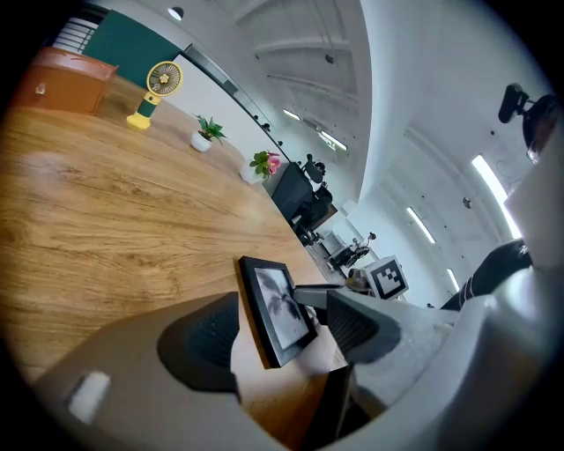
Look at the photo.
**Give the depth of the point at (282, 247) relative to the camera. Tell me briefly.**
The point at (282, 247) sits about 350 millimeters away.

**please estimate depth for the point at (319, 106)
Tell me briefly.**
Close to 3160 millimeters.

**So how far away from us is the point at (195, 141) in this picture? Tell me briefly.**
Estimated at 280 millimeters.

